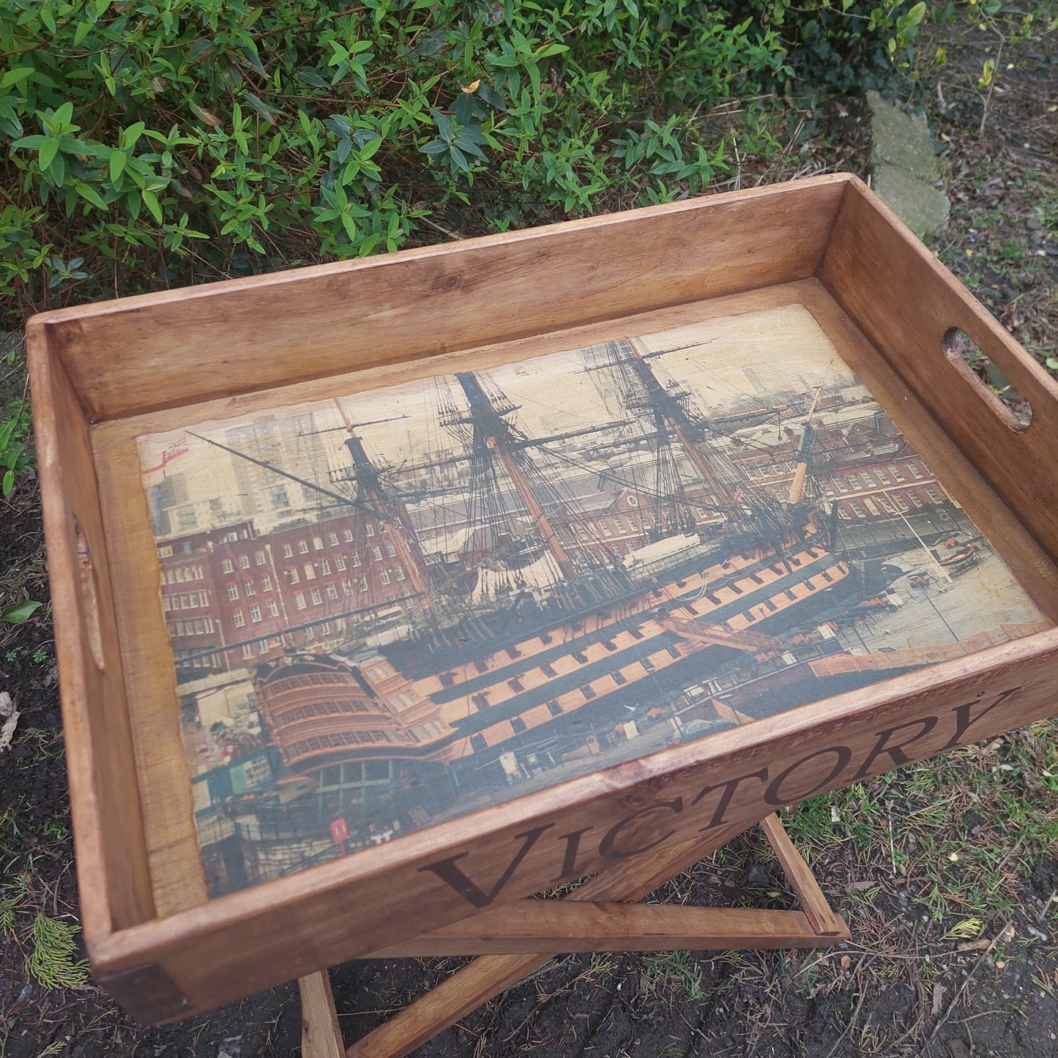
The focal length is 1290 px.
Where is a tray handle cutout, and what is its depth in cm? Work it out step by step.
Pixel: (89, 594)
Edges: (77, 518), (100, 672)
Span in pixels = √((100 - 77)² + (672 - 518)²) = 156 px
True span ≈ 9.3 cm
Depth = focal length × true span / span in pixels = 1290 × 9.3 / 156 = 76.9 cm
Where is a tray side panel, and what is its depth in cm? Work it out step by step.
Pixel: (436, 295)
Edges: (68, 365), (829, 225)
Span in pixels = √((829 - 68)² + (365 - 225)²) = 774 px
True span ≈ 56.9 cm
Depth = focal length × true span / span in pixels = 1290 × 56.9 / 774 = 94.8 cm
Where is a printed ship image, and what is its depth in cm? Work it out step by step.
Pixel: (549, 599)
Edges: (187, 706), (936, 491)
Span in pixels = √((936 - 187)² + (706 - 491)²) = 779 px
True span ≈ 51.7 cm
Depth = focal length × true span / span in pixels = 1290 × 51.7 / 779 = 85.6 cm
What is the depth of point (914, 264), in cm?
96.0
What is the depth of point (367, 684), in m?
0.809
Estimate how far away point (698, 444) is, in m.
0.953
